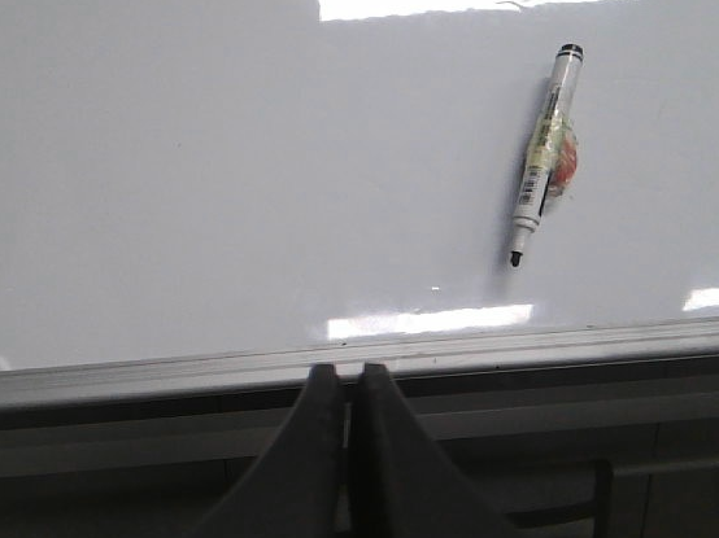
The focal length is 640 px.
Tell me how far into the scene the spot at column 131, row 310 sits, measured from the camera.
~339 mm
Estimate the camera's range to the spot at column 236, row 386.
~333 mm
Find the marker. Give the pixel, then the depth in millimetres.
column 543, row 157, 349 mm
